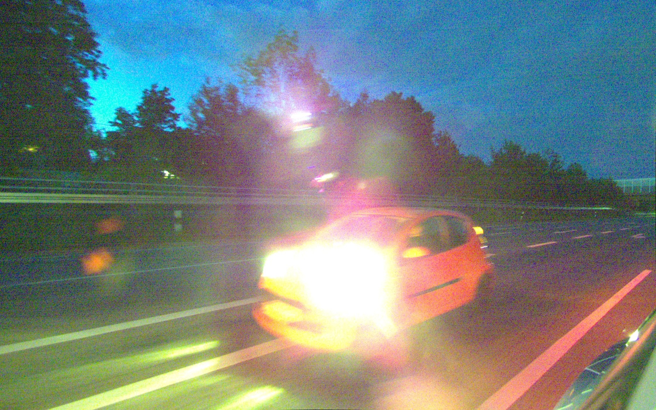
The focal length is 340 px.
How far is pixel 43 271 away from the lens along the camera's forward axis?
7334mm

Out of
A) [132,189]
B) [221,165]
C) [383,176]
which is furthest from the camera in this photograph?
[383,176]

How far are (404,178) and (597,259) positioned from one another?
18668 millimetres

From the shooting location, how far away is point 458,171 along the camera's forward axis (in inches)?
1307

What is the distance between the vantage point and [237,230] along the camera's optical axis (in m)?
14.0

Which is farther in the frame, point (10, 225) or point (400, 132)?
point (400, 132)

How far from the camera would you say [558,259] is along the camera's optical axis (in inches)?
379

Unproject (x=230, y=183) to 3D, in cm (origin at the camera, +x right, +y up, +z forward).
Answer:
(-512, 93, 1859)

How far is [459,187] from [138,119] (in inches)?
1290

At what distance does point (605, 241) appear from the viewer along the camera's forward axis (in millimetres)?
15049

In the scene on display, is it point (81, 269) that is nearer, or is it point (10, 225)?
point (81, 269)

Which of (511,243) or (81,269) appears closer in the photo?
(81,269)

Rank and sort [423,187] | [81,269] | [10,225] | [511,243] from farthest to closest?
[423,187] > [511,243] > [10,225] > [81,269]

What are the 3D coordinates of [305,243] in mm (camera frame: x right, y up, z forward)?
(-236, -528, 4412)

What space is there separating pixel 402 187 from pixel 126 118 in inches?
1171

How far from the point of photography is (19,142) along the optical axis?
1359 cm

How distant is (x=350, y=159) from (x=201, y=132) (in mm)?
10620

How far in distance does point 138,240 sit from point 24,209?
5635 millimetres

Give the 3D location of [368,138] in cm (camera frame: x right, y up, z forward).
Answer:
(343, 463, 2604)

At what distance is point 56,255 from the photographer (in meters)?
9.46

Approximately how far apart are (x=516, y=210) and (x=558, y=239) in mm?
22448

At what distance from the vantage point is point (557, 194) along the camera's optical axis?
55.8 meters

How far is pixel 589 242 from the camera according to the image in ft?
47.8
